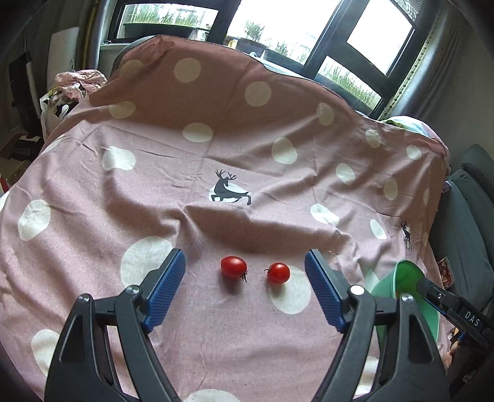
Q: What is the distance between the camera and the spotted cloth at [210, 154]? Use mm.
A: ~348 mm
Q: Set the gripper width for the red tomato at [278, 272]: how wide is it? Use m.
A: ~0.028 m
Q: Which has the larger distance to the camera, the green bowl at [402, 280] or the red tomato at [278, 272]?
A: The green bowl
